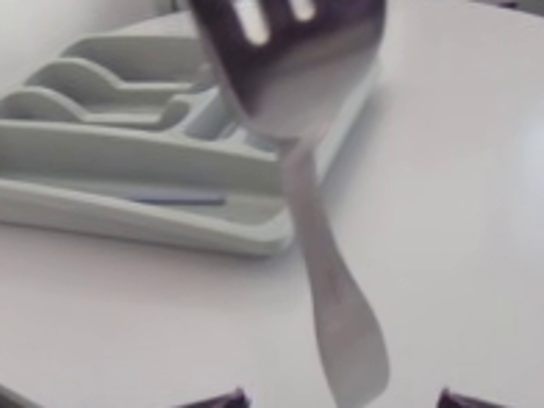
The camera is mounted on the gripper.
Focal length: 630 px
What's the depth to the surface at (156, 215)?
(A) 4.7 inches
(B) 7.1 inches
(C) 16.3 inches
(D) 10.8 inches

C

Depth estimate for the surface at (117, 284), please.
(A) 24.3 inches
(B) 16.7 inches

B

distance camera the surface at (431, 176)
(A) 30.4 inches
(B) 18.6 inches
(C) 49.7 inches
(D) 11.4 inches

B

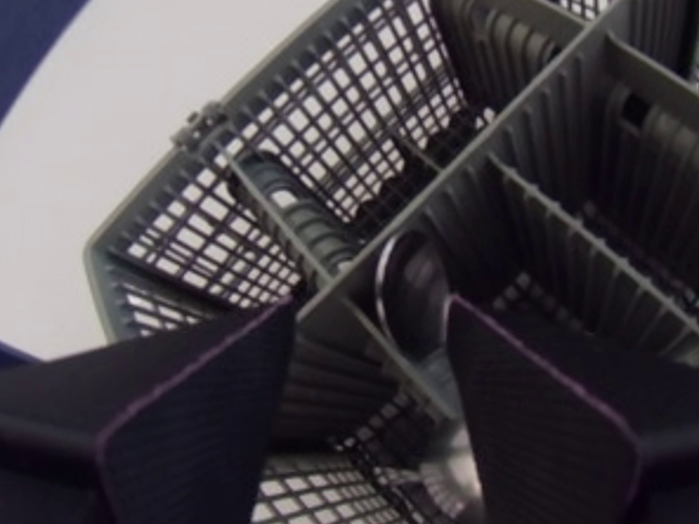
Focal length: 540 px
What's the depth to the surface at (355, 362)?
(A) 12.8 inches
(B) 1.6 inches
(C) 6.3 inches
(D) 3.1 inches

C

Depth estimate for the surface at (256, 97), please.
(A) 14.4 inches
(B) 6.2 inches
(C) 9.5 inches

B

distance camera the surface at (407, 234)
(A) 4.8 inches
(B) 2.4 inches

A

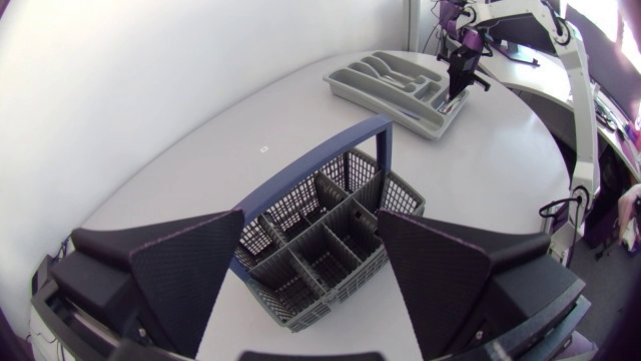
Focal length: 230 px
What's the depth to the surface at (369, 294)?
(A) 11.4 inches
(B) 2.7 inches
(C) 1.3 inches
(D) 5.5 inches

A

Depth estimate for the surface at (276, 156), please.
(A) 6.4 inches
(B) 19.9 inches
(C) 11.3 inches

B

distance camera the surface at (375, 95)
(A) 9.7 inches
(B) 15.2 inches
(C) 6.2 inches
(D) 23.7 inches

D

